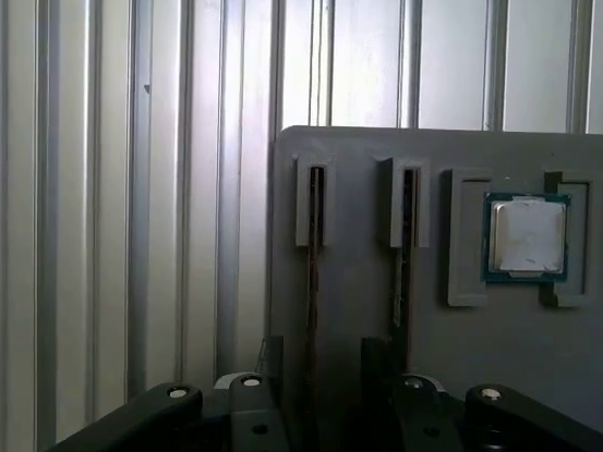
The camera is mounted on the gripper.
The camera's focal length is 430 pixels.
Can you tell if the processor chip at column 529, row 237 is more than 35 centimeters away from the camera?
Options: Yes | No
Answer: No
If I'm looking through this camera, how far away is the ram at column 314, row 247?
Options: 8 centimeters | 17 centimeters | 4 centimeters | 2 centimeters
Answer: 17 centimeters
From the camera's point of view, is the spot at column 502, row 407 or the spot at column 121, row 115 farther away?
Options: the spot at column 121, row 115 | the spot at column 502, row 407
Answer: the spot at column 121, row 115
